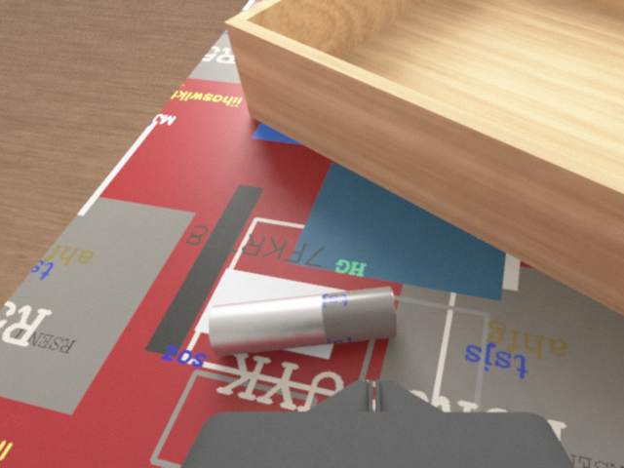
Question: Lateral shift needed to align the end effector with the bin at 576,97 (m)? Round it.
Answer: right 0.11 metres

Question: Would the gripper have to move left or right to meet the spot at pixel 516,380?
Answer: right

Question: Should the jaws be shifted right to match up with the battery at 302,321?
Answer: no

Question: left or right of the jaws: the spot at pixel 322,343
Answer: left

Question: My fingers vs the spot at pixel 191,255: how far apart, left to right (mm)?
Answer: left 78 millimetres

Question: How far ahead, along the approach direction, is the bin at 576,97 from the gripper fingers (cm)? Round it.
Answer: roughly 14 centimetres

